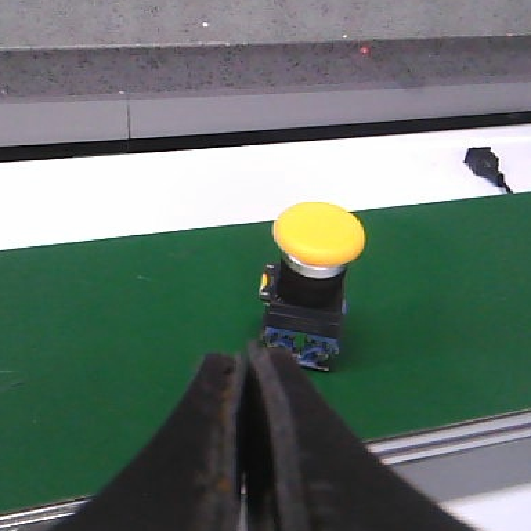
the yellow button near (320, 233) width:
3.9 cm
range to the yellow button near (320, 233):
28.8 cm
